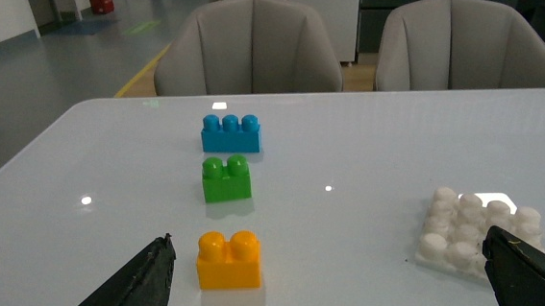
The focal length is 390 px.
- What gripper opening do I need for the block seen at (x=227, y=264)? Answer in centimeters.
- 6.3 cm.
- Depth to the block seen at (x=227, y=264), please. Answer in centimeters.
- 37.9 cm.
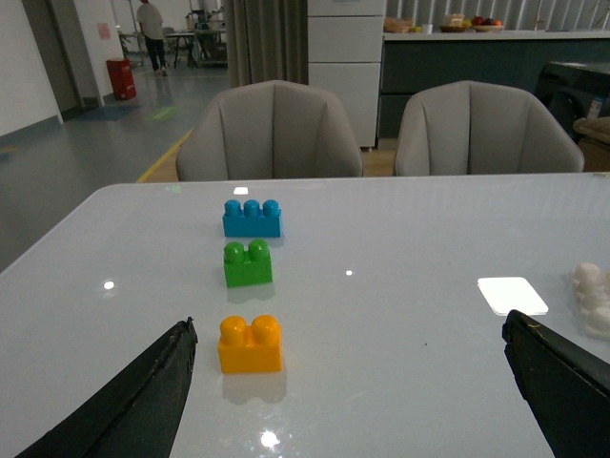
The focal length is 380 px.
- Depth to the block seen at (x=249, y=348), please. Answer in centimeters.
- 37.9 cm.
